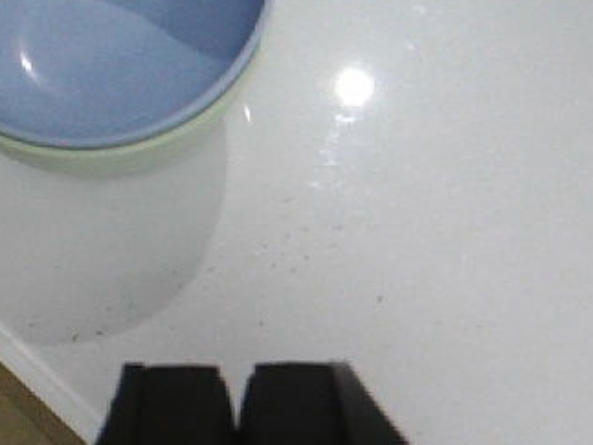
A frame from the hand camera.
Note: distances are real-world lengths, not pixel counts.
What's the straight distance from point (537,107) over to point (37,0)?
21.3cm
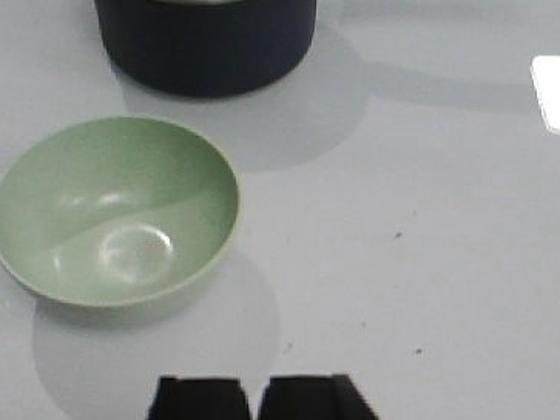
What's the straight distance from point (471,368) over to point (178,190)?
19.8cm
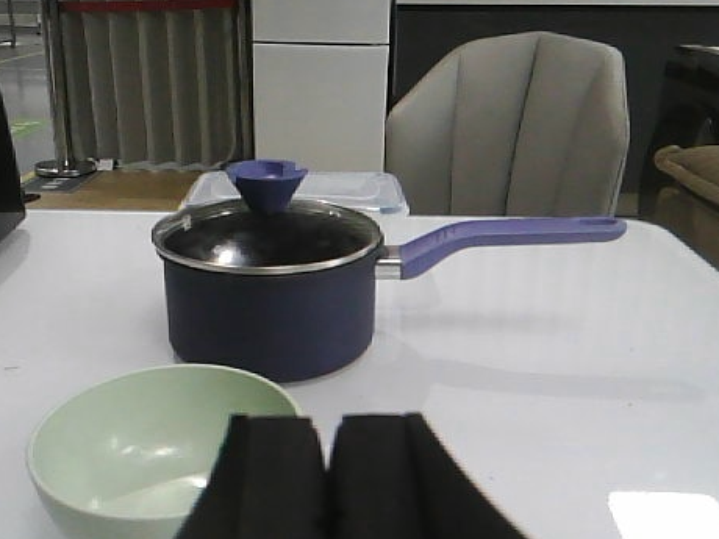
What's the straight distance from point (379,533) over to point (490,133)?
155.6cm
